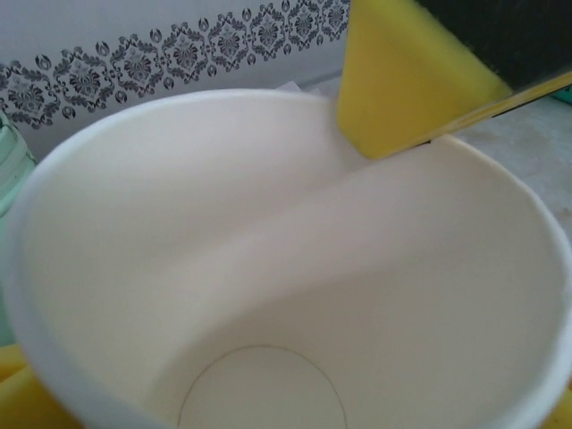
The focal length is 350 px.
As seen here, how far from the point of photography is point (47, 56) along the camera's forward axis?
355 millimetres

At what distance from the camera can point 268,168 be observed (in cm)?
11.3

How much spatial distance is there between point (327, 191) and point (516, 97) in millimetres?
64

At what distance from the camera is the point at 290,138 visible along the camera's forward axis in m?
0.109

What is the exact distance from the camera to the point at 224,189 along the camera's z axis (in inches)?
4.43

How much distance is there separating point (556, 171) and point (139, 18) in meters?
0.467

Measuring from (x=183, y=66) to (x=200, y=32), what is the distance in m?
0.045

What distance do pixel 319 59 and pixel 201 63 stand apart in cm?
19.4

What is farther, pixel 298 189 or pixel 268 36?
pixel 268 36

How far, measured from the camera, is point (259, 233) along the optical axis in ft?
0.420

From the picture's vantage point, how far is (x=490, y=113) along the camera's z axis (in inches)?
2.86

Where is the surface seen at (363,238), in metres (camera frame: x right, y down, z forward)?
(0.029, 0.007, 0.121)

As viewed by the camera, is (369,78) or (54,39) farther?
(54,39)

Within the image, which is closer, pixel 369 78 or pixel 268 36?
pixel 369 78

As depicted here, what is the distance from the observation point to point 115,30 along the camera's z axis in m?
0.374

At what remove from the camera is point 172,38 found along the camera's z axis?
41.1cm

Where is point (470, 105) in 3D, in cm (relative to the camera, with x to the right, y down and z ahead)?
(3.2, -1.9, 5.8)
